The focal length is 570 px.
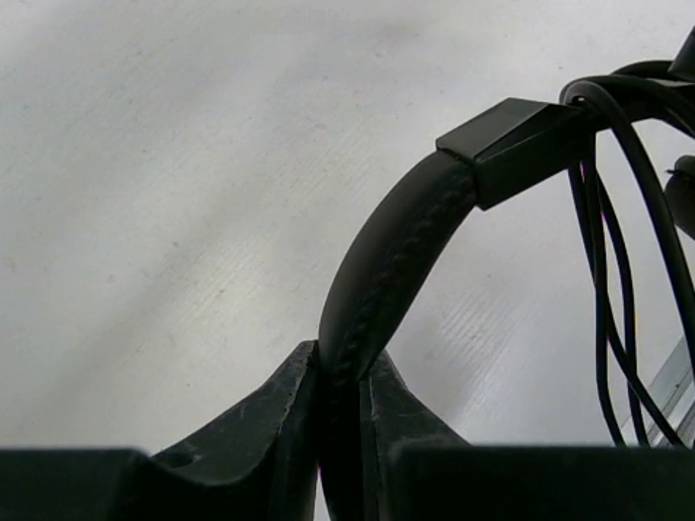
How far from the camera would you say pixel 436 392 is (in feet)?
1.149

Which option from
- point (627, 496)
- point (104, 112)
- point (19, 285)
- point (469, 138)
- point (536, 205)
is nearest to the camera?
point (627, 496)

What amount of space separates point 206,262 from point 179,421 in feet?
0.304

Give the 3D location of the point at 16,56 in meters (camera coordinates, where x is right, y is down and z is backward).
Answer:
(-0.192, -0.119, -0.342)

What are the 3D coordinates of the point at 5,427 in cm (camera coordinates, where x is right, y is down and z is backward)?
(-18.5, 9.0, -30.6)

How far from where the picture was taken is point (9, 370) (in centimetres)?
31.2

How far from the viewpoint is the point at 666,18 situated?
430 mm

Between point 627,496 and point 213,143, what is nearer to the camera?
point 627,496

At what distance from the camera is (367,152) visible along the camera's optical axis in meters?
0.370

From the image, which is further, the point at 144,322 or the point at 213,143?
the point at 213,143

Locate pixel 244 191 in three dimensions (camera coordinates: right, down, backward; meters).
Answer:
(-0.062, -0.042, -0.352)

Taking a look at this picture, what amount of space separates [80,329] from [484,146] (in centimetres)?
28.0

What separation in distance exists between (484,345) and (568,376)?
6.2 centimetres

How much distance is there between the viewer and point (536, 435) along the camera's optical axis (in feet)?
1.169

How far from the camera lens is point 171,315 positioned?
332 millimetres

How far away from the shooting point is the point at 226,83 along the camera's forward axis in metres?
0.362

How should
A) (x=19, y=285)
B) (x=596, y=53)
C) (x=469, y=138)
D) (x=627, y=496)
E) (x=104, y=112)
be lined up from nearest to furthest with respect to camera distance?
(x=627, y=496)
(x=469, y=138)
(x=19, y=285)
(x=104, y=112)
(x=596, y=53)

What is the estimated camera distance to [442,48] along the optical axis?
0.392m

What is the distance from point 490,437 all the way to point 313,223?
0.173 m

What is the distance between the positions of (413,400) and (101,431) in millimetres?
267

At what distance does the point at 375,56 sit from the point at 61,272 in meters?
0.235

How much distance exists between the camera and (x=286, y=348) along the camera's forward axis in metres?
0.340

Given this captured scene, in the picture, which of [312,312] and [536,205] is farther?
[536,205]
